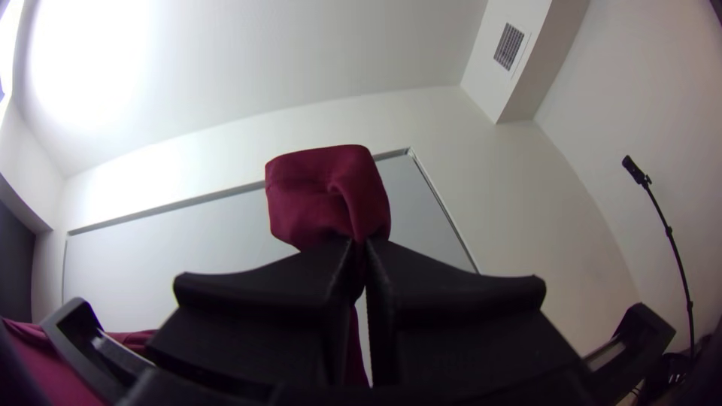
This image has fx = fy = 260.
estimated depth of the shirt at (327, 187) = 11.5 centimeters
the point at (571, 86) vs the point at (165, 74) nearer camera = the point at (165, 74)
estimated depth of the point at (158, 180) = 83.0 centimeters
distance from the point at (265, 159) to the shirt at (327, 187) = 92.3 centimeters
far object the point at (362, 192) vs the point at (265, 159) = the point at (265, 159)
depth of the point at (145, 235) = 66.7 centimeters
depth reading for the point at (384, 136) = 112.2 centimeters
